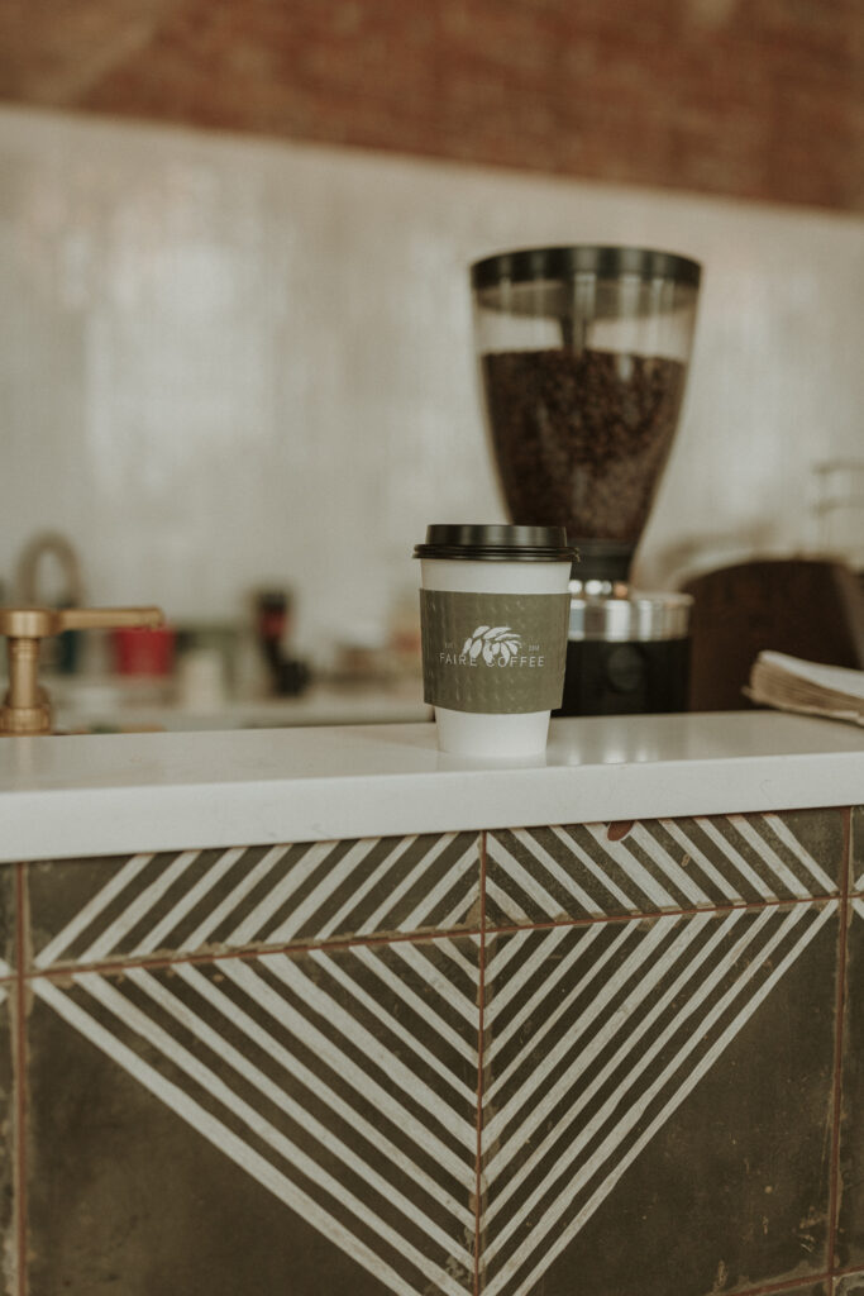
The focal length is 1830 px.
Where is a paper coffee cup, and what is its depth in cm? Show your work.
Pixel: (495, 635)
Opposite edges: (492, 754), (497, 524)
Size in the image = √((497 - 492)² + (754 - 524)²) = 230 px
Real size ≈ 13.3 cm
Distance = focal length × real size / size in the image = 1830 × 13.3 / 230 = 105.8 cm
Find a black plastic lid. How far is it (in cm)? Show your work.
Pixel: (583, 263)
Opposite edges: (472, 266), (697, 263)
Size in the image = √((697 - 472)² + (266 - 263)²) = 225 px
Real size ≈ 16.0 cm
Distance = focal length × real size / size in the image = 1830 × 16.0 / 225 = 130.1 cm
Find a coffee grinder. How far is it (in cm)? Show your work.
Pixel: (592, 444)
Opposite edges: (569, 251), (628, 713)
Size in the image = √((628 - 569)² + (713 - 251)²) = 466 px
Real size ≈ 33.4 cm
Distance = focal length × real size / size in the image = 1830 × 33.4 / 466 = 131.2 cm
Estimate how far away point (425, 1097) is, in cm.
102.7
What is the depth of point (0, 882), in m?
0.958
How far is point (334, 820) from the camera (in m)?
0.993
